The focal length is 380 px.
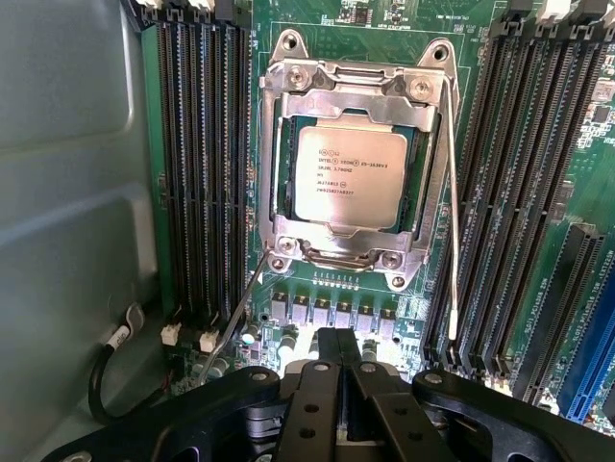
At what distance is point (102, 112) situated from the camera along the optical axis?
0.472 ft

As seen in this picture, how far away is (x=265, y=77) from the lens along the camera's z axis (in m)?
0.148

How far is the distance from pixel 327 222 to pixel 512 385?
0.121m

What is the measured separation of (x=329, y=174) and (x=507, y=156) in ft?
0.226

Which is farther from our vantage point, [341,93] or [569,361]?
[569,361]

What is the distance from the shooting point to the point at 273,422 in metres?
0.100

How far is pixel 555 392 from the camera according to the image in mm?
180

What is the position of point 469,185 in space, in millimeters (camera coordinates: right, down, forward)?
(65, -20, 150)

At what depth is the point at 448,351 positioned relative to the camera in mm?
176

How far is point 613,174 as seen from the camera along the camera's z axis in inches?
5.62

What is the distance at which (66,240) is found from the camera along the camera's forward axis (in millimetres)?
137

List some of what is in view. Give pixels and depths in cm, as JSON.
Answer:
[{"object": "socket", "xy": [288, 106], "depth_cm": 14.7}, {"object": "cpu", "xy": [349, 178], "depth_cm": 15.3}]

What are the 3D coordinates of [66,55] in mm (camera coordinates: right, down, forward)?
(-80, -60, 124)

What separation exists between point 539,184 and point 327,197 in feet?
0.274

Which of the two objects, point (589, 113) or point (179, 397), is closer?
point (179, 397)

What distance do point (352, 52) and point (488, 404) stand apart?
126 millimetres

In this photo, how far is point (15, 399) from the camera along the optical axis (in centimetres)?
12.6

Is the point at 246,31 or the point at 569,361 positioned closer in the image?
the point at 246,31
